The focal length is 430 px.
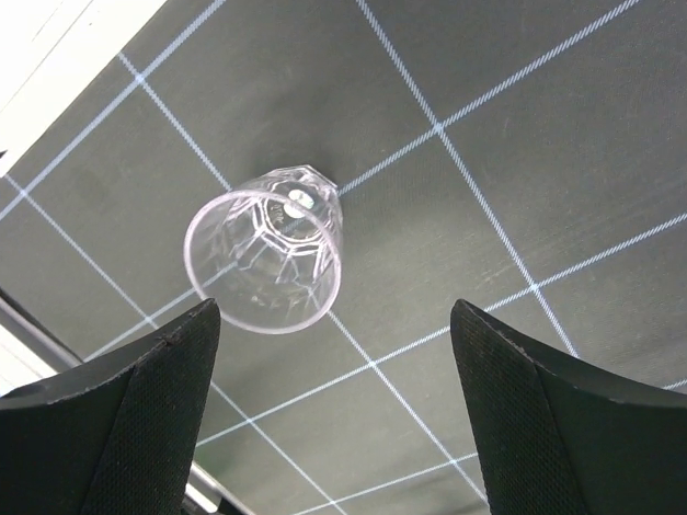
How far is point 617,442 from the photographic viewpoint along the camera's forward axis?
0.204 ft

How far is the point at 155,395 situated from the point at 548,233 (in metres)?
0.202

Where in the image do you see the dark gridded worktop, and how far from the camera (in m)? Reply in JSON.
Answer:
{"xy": [518, 128], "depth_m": 0.204}

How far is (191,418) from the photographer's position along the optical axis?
0.400 feet

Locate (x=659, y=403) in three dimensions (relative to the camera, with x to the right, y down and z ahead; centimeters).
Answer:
(4.8, 2.2, 6.5)

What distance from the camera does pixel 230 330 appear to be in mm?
279

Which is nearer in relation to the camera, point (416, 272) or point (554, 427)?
point (554, 427)

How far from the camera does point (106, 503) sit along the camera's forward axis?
0.258 feet

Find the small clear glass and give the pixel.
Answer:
(267, 254)

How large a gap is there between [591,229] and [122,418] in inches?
8.83

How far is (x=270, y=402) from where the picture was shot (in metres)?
0.303

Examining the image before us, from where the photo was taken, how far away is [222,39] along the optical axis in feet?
0.668

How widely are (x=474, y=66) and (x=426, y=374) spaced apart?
0.591 ft

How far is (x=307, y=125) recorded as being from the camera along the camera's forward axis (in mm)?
216

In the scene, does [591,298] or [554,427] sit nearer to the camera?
[554,427]

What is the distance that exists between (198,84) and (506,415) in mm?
201

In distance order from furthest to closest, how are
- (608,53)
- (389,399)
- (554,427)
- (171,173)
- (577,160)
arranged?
(389,399) → (171,173) → (577,160) → (608,53) → (554,427)

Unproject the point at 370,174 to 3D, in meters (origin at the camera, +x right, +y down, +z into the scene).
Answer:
(0.014, -0.043, 0.223)

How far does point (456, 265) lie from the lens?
0.784 feet
